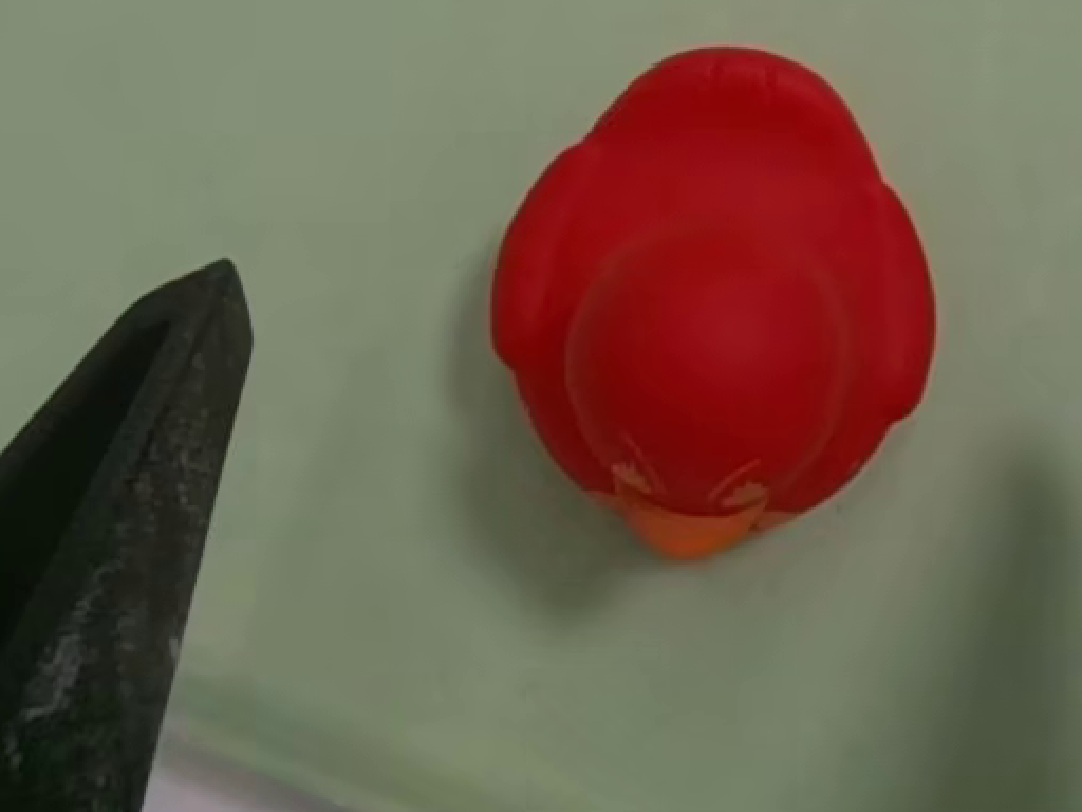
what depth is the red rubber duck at around 120 millimetres
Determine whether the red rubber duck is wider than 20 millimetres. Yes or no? yes
